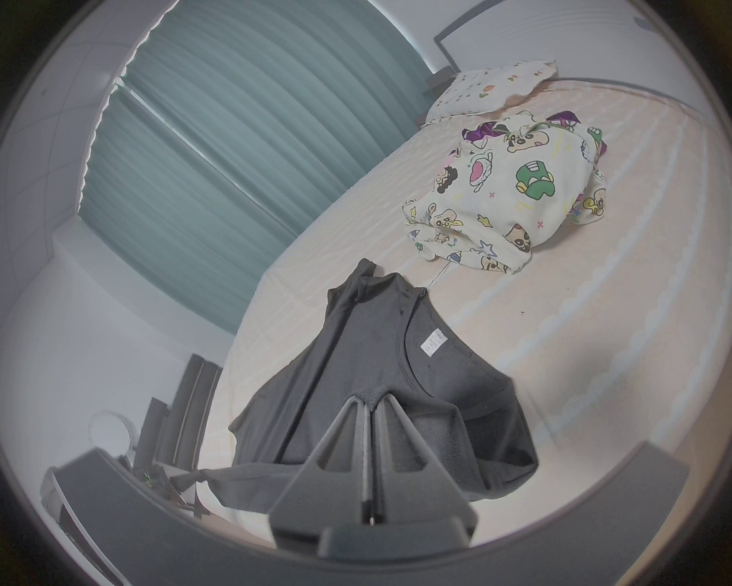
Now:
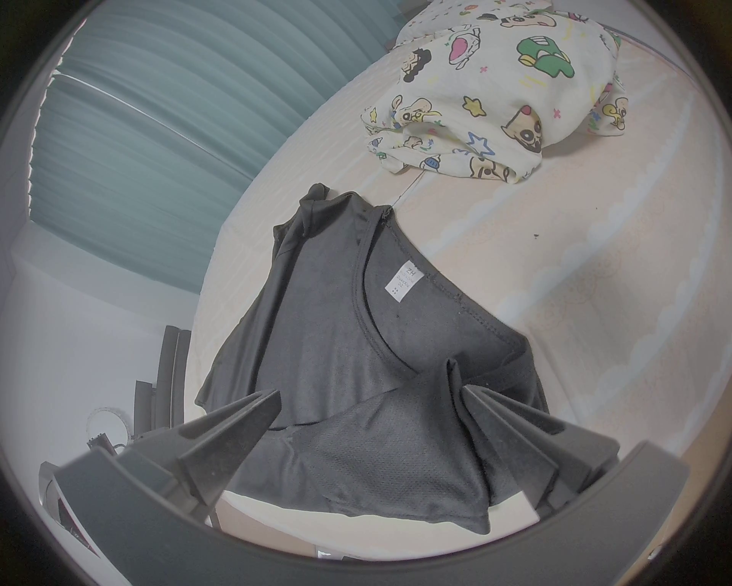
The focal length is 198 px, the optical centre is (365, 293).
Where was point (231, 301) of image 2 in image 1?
[278, 344]
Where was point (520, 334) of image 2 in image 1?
[508, 377]
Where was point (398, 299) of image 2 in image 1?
[429, 354]
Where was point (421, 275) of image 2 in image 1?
[445, 338]
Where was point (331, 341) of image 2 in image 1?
[378, 383]
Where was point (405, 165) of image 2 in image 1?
[436, 256]
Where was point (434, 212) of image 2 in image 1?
[456, 294]
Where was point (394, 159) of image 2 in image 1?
[428, 250]
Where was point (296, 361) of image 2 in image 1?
[346, 397]
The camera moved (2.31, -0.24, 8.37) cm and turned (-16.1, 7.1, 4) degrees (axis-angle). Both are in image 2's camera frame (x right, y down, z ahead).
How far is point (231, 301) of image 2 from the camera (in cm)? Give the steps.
In image 1: (278, 344)
Lens distortion: too large to triangulate
Depth ≈ 43.1 cm
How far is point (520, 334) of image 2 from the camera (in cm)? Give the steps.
In image 1: (508, 377)
Lens distortion: too large to triangulate
Depth ≈ 9.9 cm
